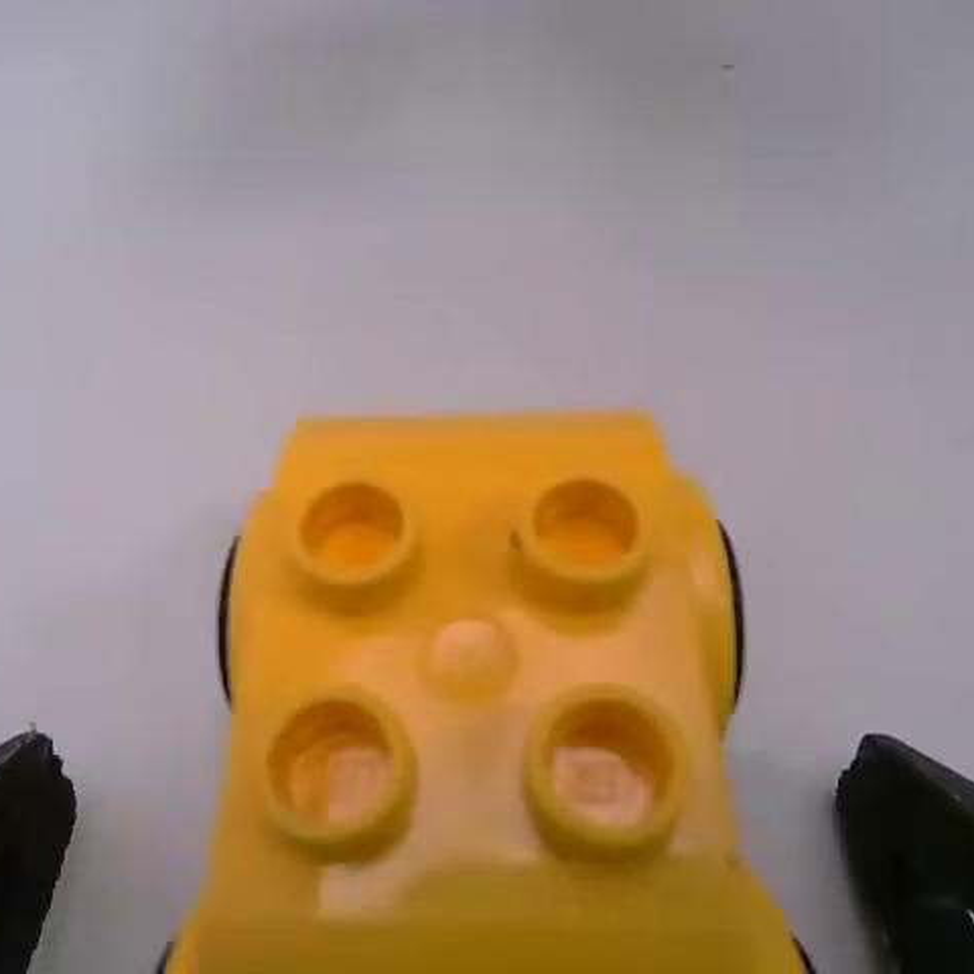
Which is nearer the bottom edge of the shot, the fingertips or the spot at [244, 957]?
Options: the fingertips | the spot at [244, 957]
the spot at [244, 957]
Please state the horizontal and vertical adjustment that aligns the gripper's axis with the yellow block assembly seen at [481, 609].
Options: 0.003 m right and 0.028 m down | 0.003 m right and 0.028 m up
0.003 m right and 0.028 m up
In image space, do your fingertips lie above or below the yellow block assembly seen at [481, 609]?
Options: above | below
below
